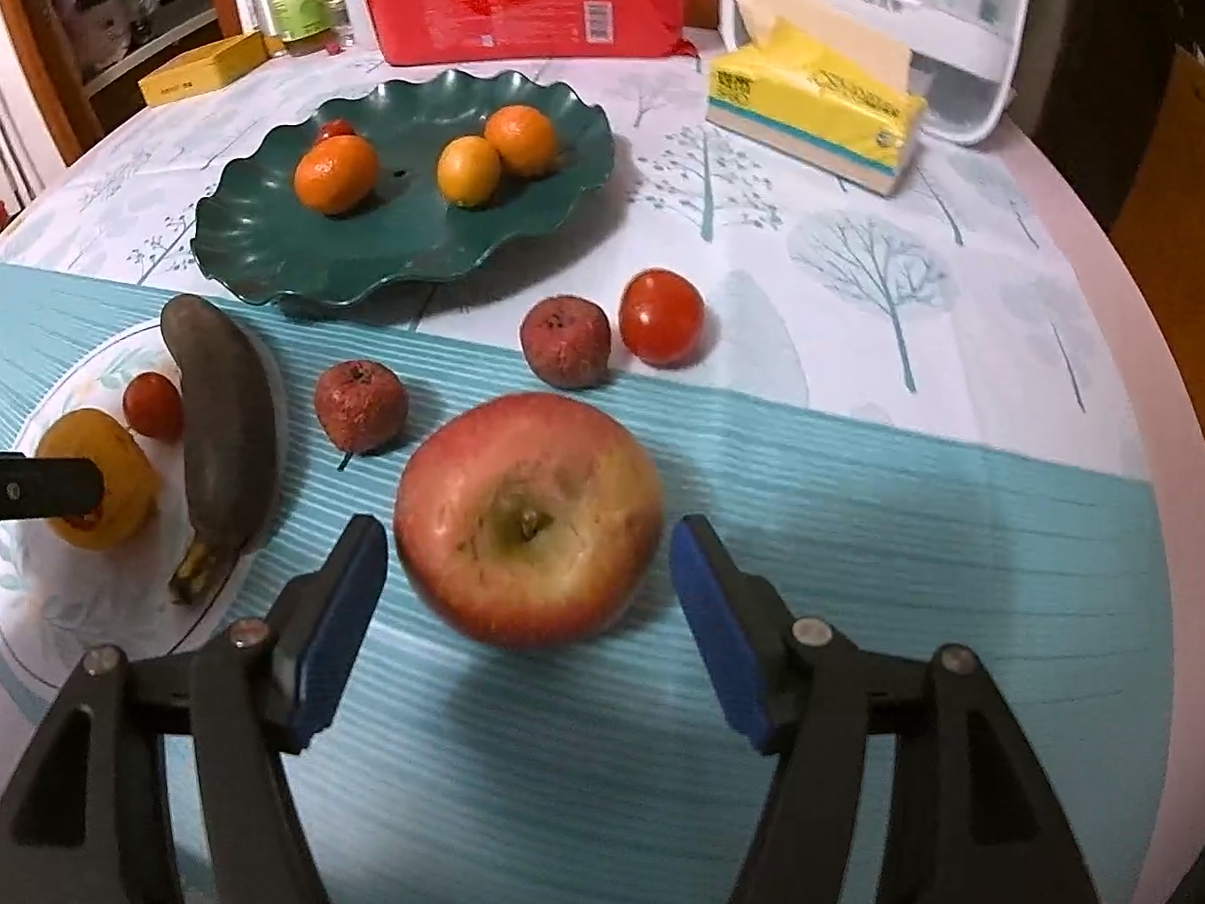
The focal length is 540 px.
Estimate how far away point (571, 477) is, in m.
0.111
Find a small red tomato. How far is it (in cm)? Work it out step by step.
Position in the image: (661, 310)
Opposite edges: (661, 269), (661, 366)
Size in pixels = 366 − 269 = 97 px
Physical size ≈ 3.5 cm
Distance = focal length × physical size / size in pixels = 540 × 3.5 / 97 = 19.5 cm
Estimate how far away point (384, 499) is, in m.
0.173
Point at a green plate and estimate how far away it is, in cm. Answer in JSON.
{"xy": [257, 241], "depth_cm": 26.1}
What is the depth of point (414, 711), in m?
0.129
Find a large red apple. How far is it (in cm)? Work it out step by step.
Position in the image: (528, 514)
Opposite edges: (408, 460), (642, 577)
Size in pixels = √((642 − 408)² + (577 − 460)²) = 262 px
Physical size ≈ 5.9 cm
Distance = focal length × physical size / size in pixels = 540 × 5.9 / 262 = 12.2 cm
